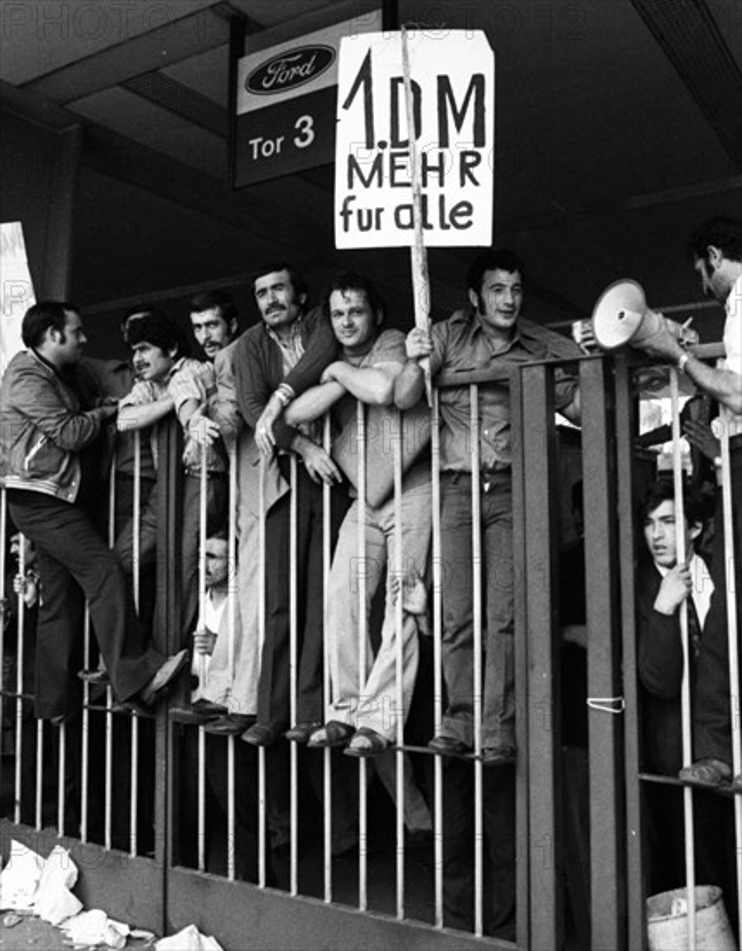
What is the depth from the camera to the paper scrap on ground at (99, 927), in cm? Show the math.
Edges: (59, 926), (129, 933)
Actual size parallel to the image plane ≈ 23.4 cm
Apparent size = √((129 − 59)² + (933 − 926)²) = 70 px
Focal length ≈ 1030 px
Depth = focal length × actual size ÷ apparent size = 1030 × 23.4 ÷ 70 = 344.3 cm
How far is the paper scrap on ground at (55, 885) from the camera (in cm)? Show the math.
Edges: (67, 849), (47, 922)
Actual size parallel to the image plane ≈ 27.0 cm
Apparent size = √((67 − 47)² + (922 − 849)²) = 76 px
Depth = focal length × actual size ÷ apparent size = 1030 × 27.0 ÷ 76 = 365.9 cm
